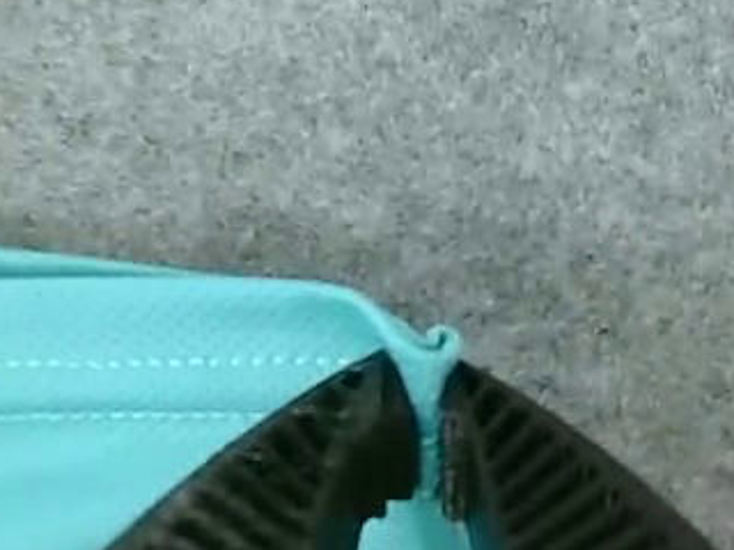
Work out how far the teal shirt seen at x=44, y=376 is from the camera's viewpoint. In centimetres, please.
15.1 centimetres
Depth to the spot at pixel x=8, y=143, please. In centimetres, please.
16.2 centimetres
Give the 3D distance separating the spot at pixel x=535, y=328 and the teal shirt seen at x=44, y=376. In centimetres, please.
7.0 centimetres
Depth reading at the spot at pixel x=342, y=241, in centimetres?
15.9 centimetres
What's the distance to the spot at pixel x=535, y=328 from the camera position, in centimetres?
15.6 centimetres
